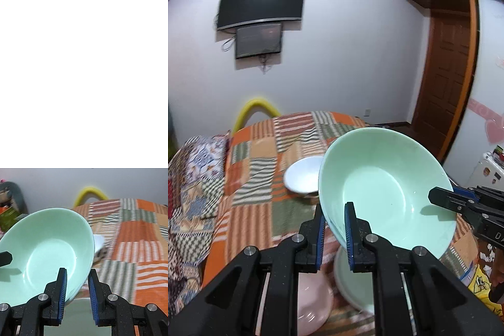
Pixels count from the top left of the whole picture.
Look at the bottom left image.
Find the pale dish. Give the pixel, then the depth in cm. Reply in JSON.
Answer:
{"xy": [79, 333], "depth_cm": 23.8}

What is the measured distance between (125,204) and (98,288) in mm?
737

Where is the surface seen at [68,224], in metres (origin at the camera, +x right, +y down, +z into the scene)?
(-0.021, -0.036, 0.169)

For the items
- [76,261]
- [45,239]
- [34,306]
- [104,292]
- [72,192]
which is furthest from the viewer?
[72,192]

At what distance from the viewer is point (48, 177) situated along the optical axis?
53.87 inches

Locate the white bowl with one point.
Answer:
[99, 242]

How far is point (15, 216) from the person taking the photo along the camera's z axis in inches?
59.59

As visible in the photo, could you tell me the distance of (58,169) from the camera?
129.5cm

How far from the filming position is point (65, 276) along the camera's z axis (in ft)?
0.35

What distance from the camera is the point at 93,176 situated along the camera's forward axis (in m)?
1.31

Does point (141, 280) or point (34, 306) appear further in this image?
point (141, 280)

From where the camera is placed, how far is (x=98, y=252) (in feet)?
1.28

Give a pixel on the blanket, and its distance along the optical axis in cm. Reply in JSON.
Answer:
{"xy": [153, 249], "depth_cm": 37.4}

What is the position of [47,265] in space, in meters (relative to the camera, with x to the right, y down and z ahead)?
(-0.051, 0.019, 0.177)

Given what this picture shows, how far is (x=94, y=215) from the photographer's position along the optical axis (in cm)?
76.3

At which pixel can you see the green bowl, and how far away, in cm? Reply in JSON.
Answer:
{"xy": [45, 253], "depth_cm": 18.4}

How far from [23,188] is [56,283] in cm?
183.1

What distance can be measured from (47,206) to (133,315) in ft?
5.83

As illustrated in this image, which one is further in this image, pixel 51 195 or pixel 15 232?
pixel 51 195

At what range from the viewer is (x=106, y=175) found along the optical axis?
1276 mm

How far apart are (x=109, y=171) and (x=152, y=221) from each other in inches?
39.83
